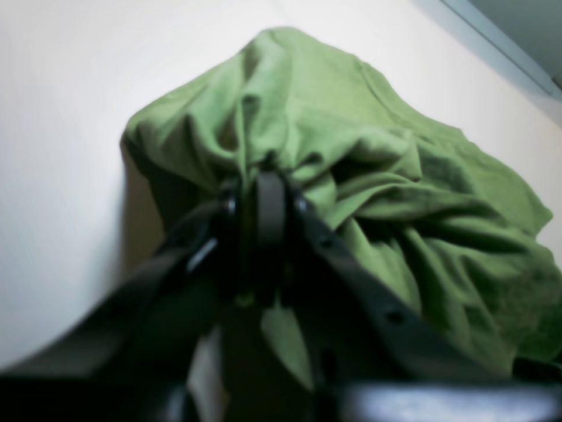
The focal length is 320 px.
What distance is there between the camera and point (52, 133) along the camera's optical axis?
173 mm

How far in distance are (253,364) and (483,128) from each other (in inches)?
15.52

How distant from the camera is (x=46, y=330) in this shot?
0.142 m

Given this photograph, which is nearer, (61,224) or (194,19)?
(61,224)

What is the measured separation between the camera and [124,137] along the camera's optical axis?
19.2cm

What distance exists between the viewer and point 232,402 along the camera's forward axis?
0.168 meters

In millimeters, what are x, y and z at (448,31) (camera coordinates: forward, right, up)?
(464, 232, 250)

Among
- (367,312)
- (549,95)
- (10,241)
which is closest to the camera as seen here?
(367,312)

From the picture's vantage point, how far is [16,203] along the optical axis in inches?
6.01

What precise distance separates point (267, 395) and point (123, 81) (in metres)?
0.217

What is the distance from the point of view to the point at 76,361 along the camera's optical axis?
0.049 meters

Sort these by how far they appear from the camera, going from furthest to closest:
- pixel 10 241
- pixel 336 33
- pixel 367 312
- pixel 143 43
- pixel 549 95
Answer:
pixel 549 95 > pixel 336 33 > pixel 143 43 > pixel 10 241 > pixel 367 312

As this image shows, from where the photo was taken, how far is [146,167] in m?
0.192

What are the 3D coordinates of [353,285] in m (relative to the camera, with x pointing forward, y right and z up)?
(0.071, 0.016, -0.016)

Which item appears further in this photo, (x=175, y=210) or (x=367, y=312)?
(x=175, y=210)

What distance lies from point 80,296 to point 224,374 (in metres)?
0.087

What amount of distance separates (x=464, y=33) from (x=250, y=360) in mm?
539

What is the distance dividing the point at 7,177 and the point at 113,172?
5.2 centimetres

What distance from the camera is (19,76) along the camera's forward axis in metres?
0.174

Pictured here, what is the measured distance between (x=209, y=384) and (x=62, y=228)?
0.375 ft

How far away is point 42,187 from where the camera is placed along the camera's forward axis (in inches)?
6.34

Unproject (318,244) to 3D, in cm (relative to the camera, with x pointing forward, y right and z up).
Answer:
(8.5, 1.0, -0.9)
